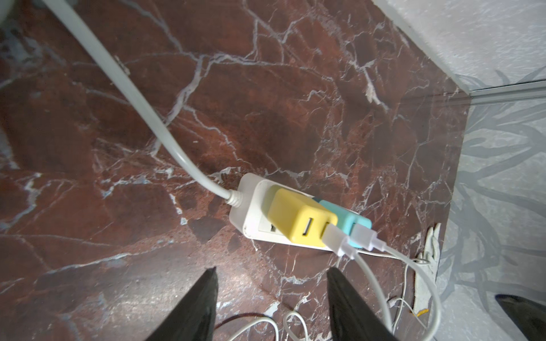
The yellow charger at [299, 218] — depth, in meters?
approximately 0.125 m
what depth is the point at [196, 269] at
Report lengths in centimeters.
approximately 16.9 cm
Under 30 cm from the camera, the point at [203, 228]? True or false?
true
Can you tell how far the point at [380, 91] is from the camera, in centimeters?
approximately 28.1 cm
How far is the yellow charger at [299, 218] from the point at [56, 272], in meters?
approximately 0.158 m
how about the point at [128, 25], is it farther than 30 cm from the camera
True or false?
false
